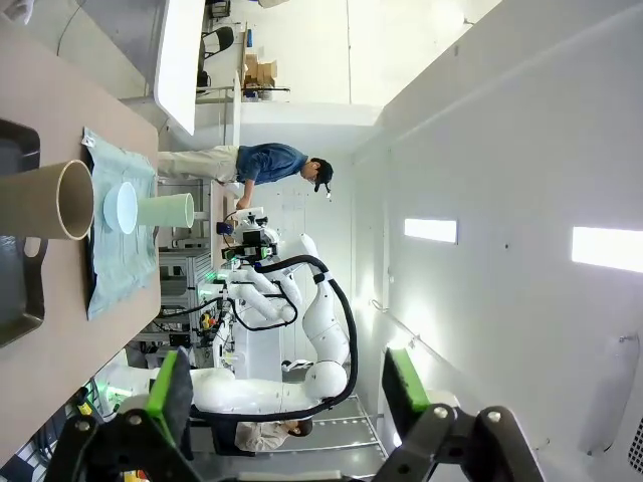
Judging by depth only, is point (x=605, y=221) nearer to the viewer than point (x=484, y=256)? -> Yep.
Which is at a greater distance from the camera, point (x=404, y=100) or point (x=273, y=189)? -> point (x=273, y=189)
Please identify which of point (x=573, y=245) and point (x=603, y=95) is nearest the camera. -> point (x=603, y=95)
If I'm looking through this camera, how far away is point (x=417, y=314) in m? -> 3.30
